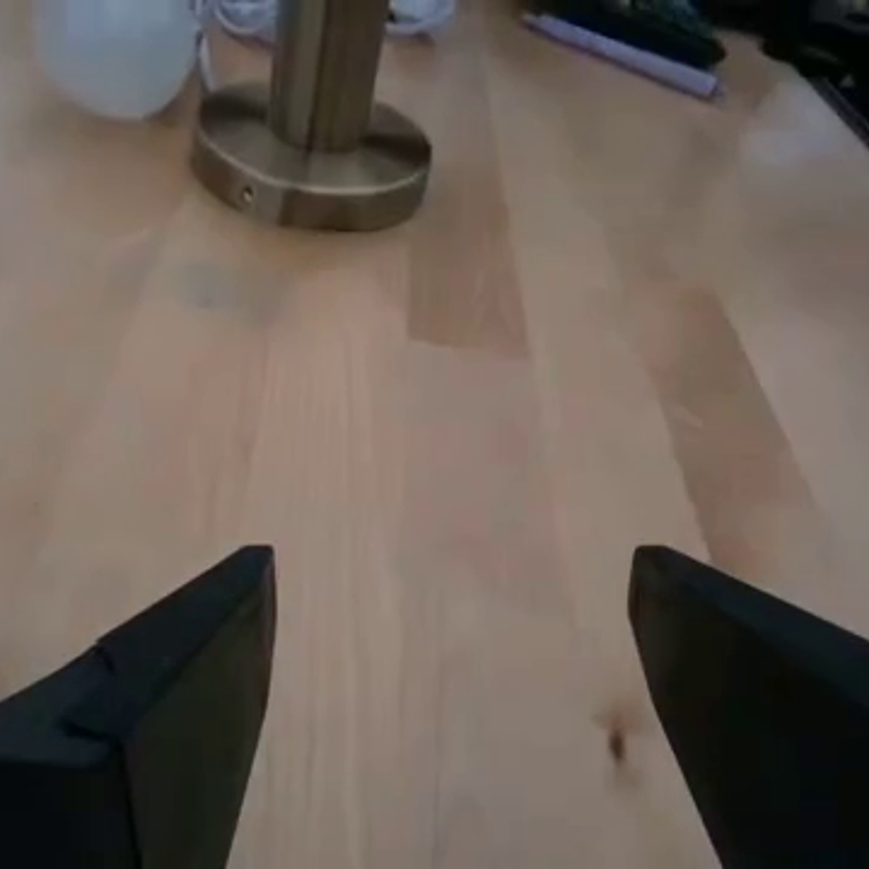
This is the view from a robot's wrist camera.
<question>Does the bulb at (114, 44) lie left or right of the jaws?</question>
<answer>left</answer>
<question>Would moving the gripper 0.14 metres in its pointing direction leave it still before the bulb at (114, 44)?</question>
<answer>Yes</answer>
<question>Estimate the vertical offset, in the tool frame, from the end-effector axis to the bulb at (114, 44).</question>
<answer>0.095 metres up</answer>
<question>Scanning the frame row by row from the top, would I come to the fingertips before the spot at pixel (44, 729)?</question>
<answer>Yes</answer>
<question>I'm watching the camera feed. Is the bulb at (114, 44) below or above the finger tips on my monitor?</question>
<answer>Above</answer>
